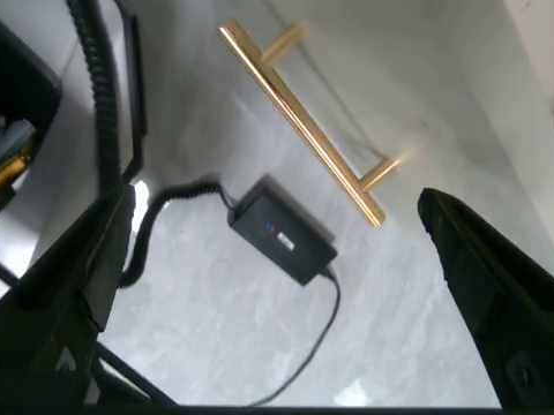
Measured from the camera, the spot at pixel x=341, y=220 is 29 inches away.
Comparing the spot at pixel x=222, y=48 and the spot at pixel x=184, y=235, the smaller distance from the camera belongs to the spot at pixel x=222, y=48.
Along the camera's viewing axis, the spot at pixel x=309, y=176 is 27 inches out.
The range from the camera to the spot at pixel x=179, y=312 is 31 inches.
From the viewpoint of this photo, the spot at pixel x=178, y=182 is 26 inches away.
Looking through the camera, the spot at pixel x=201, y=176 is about 26 inches away.
